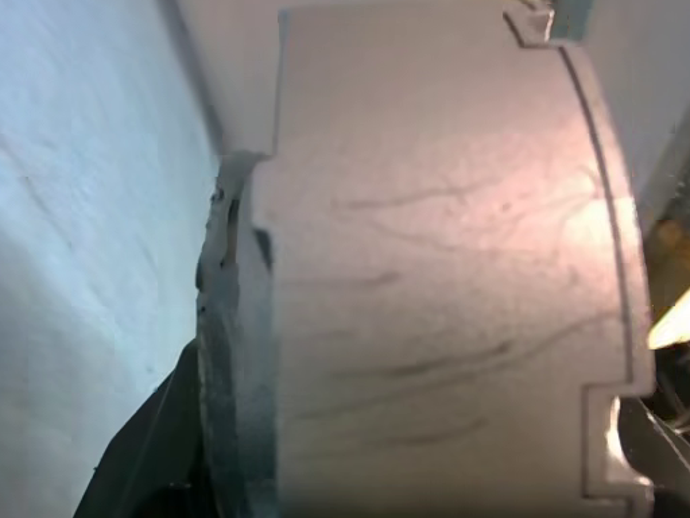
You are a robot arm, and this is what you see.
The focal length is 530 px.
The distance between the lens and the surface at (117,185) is 22.4 cm.
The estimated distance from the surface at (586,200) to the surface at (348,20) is 3.9 cm.
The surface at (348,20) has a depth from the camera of 7.3 cm.
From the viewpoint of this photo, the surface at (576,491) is 5.8 cm away.
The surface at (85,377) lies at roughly 14.9 cm from the camera.
